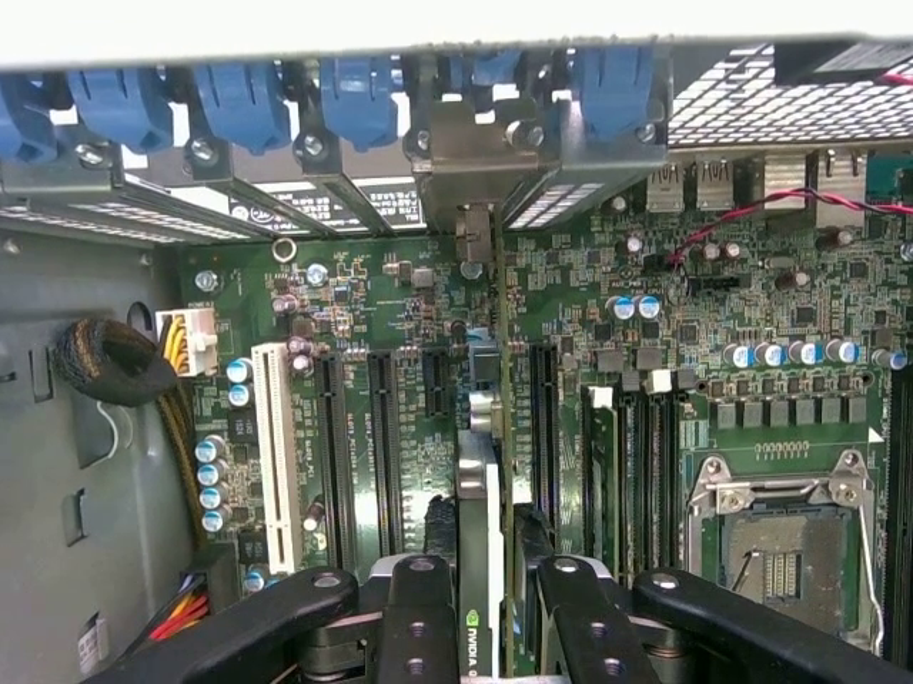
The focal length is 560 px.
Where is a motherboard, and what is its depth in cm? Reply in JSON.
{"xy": [692, 423], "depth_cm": 22.0}
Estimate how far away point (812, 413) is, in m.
0.219
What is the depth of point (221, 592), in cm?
20.6
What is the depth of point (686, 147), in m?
0.176
